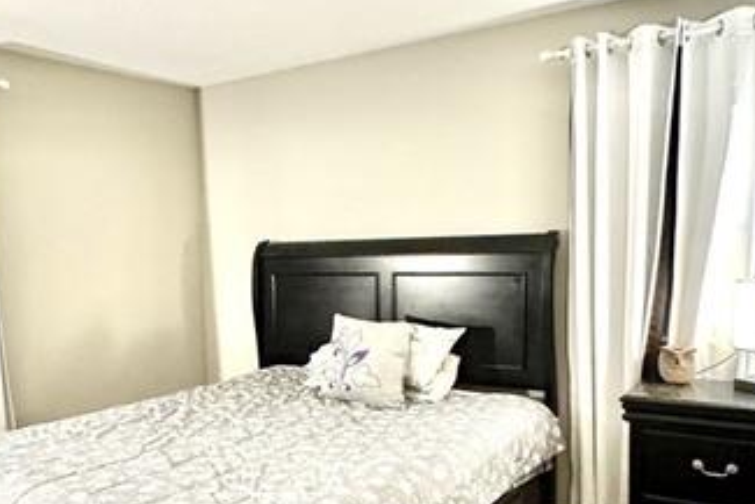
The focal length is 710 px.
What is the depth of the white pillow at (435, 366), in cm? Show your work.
Edge pixels: (435, 324), (435, 402)
True size ~ 36.7 cm
Size in the image = 402 - 324 = 78 px
Distance = focal length * true size / size in the image = 710 * 36.7 / 78 = 334.1 cm
